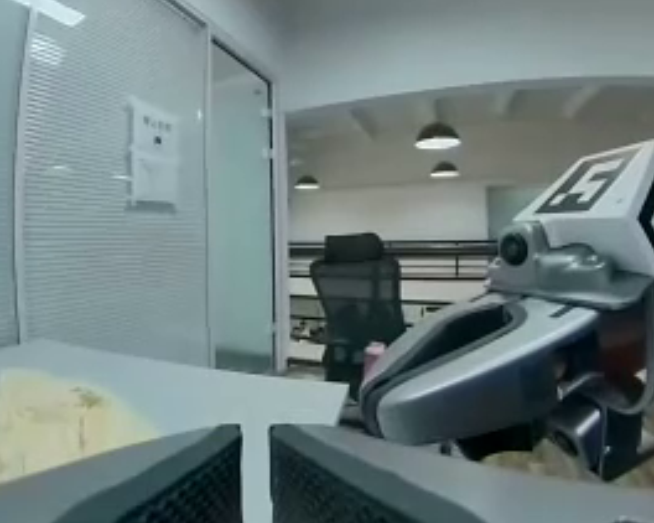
- Camera-to-spot at (573, 38) range? I need it in feet. Digits only.
= 7.3
- What distance separates the spot at (87, 130) from the camera? I need it in feet. Digits only.
= 3.9
- Is it more than 6 feet from the camera to the spot at (162, 392)?
= nope
- At what distance from the camera does the spot at (553, 30) appear? I need it in feet. Digits only.
= 7.4
- Which one is deeper in the image, the spot at (211, 192) or the spot at (276, 288)?
= spot at (276, 288)
- How far into the scene is the spot at (387, 85), counting from the camera? I need it in feet. Digits only.
= 8.7
